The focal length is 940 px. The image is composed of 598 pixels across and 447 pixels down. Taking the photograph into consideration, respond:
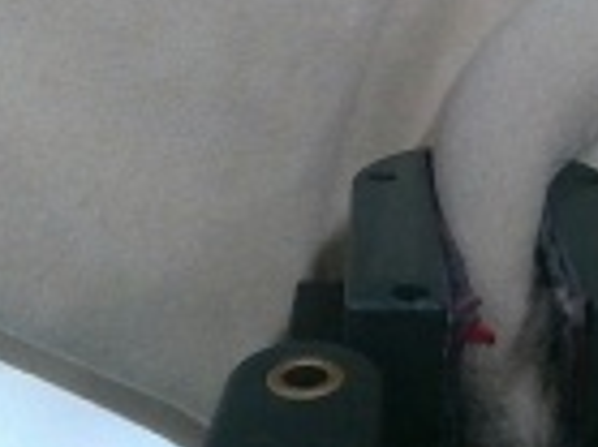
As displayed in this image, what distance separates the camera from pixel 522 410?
0.285 feet

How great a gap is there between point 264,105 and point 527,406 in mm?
58

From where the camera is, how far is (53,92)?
121 millimetres

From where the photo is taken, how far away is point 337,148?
0.405ft

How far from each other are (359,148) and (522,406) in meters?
0.05

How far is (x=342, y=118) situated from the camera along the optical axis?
0.413 ft

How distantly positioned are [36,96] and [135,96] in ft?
0.04

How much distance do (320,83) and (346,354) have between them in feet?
0.20

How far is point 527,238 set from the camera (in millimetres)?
95

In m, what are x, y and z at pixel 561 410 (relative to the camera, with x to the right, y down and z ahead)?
(0.024, 0.017, 0.083)

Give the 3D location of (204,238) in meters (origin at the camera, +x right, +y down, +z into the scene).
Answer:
(-0.011, 0.002, 0.116)

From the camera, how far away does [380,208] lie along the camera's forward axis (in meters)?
0.10

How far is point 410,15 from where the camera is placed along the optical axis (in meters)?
0.13

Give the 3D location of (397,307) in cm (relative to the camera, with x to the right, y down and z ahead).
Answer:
(0.9, 0.7, 7.9)

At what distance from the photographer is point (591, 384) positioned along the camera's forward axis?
77mm

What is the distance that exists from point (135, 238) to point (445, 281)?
4.4 centimetres

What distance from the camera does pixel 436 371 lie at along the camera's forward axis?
0.260 feet
